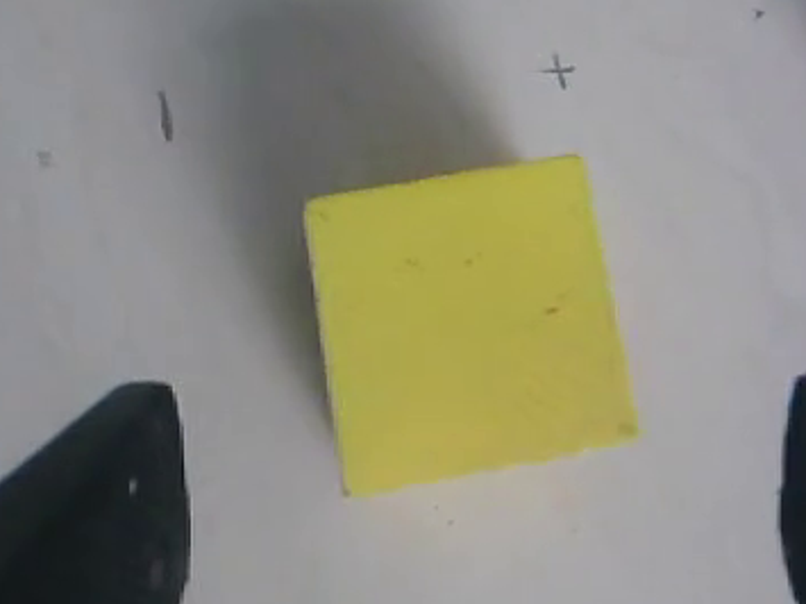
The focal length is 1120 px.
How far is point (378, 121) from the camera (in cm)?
30.0
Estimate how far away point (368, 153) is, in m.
0.298
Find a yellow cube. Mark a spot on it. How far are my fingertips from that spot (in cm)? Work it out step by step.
Where the fingertips would meet: pixel (485, 462), depth ≈ 12.0 cm
Yellow cube: pixel (466, 312), depth ≈ 22.8 cm
Ahead = object depth - fingertip depth = 22.8 - 12.0 = 10.8 cm
Right of the fingertips ≈ -0.2 cm
Down from the fingertips ≈ 0.0 cm
Straight-line distance = √(ahead² + right² + down²) = √(10.8² + (-0.2)² + 0.0²) = 10.8 cm
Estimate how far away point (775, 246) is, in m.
0.299
